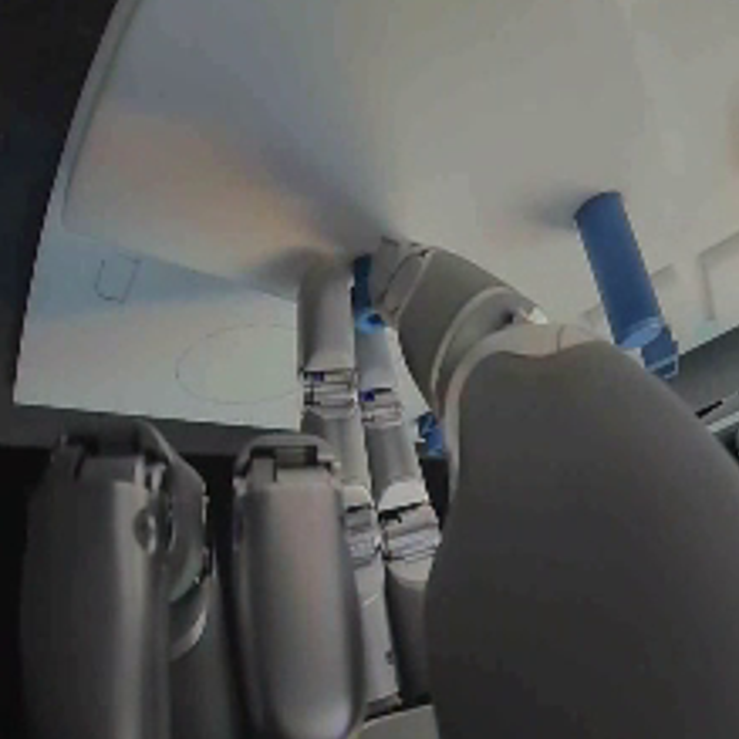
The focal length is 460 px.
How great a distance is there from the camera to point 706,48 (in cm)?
8.9

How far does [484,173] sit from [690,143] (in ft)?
0.239

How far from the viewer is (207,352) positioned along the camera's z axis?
177mm

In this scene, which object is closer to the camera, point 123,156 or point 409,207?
point 123,156

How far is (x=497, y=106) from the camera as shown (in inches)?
4.21

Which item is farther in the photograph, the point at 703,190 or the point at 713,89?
the point at 703,190

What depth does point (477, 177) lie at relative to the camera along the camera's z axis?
0.410 feet

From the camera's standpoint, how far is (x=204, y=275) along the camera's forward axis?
0.466 ft

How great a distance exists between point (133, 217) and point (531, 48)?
0.101 m

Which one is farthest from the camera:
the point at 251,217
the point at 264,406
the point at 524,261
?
the point at 264,406

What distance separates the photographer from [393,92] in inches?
3.95

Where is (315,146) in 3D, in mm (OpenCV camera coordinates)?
(-14, -43, 108)

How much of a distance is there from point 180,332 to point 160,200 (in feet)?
0.206

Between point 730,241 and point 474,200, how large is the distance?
0.143 m

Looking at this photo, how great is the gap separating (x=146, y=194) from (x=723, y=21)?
0.487 feet

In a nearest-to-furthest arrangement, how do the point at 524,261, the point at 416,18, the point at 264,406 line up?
the point at 416,18 < the point at 524,261 < the point at 264,406

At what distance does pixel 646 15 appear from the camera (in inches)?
3.30

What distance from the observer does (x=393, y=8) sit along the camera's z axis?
84 mm

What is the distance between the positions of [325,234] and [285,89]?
0.040 m

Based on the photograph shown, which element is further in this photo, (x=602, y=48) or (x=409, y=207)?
(x=409, y=207)

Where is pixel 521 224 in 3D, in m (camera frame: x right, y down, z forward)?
(0.050, -0.040, 0.145)

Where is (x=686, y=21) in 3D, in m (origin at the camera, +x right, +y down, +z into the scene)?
(0.074, -0.074, 0.084)

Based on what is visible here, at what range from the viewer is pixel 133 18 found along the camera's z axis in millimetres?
72
